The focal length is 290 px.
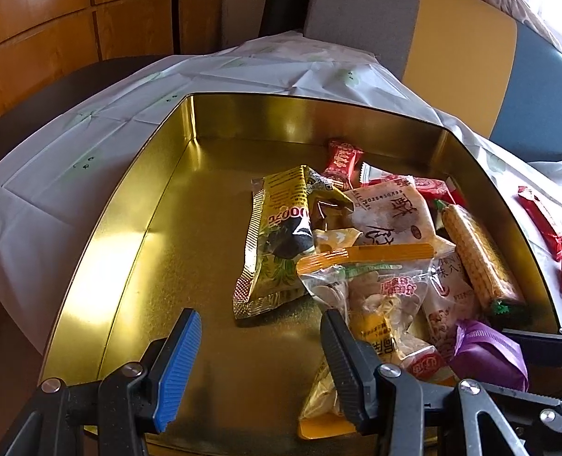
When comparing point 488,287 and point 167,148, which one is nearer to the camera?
point 488,287

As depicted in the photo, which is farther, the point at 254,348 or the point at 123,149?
the point at 123,149

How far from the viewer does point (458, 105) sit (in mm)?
779

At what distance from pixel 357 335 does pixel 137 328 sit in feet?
0.392

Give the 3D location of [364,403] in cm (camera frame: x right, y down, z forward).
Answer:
(2.3, 4.7, 6.5)

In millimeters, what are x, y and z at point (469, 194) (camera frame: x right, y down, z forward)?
(176, -32, 223)

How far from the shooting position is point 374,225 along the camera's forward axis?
0.176 meters

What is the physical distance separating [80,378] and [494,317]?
0.787 ft

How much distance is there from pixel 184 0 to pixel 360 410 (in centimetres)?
128.7

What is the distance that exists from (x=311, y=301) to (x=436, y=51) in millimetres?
972

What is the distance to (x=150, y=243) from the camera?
0.599 feet

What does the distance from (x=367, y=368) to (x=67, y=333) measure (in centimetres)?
12.2

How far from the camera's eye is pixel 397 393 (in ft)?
0.208

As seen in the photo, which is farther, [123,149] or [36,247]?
[123,149]

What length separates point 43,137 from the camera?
282 mm

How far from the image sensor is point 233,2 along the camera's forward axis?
105.0 cm

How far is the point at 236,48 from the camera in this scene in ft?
2.021

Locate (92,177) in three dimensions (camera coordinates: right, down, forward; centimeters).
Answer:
(-17.9, -5.0, 22.9)

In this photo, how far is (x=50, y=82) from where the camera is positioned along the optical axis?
0.494m

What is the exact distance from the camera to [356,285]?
5.40 inches

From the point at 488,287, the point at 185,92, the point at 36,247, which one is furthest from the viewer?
the point at 185,92

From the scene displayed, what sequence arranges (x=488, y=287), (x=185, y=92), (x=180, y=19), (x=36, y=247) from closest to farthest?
(x=488, y=287), (x=36, y=247), (x=185, y=92), (x=180, y=19)

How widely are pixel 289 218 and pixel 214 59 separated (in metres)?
0.474
